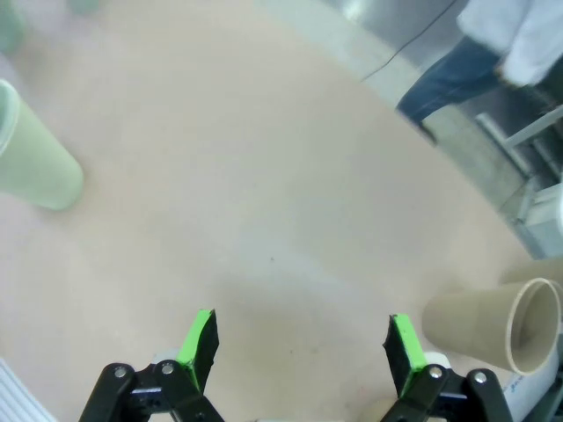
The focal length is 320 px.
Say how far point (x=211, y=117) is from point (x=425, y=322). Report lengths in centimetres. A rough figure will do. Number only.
35
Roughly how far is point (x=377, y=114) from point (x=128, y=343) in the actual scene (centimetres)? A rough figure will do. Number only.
41
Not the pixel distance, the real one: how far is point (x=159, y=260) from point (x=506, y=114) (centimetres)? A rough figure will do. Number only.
211
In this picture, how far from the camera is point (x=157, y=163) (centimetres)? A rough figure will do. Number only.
33
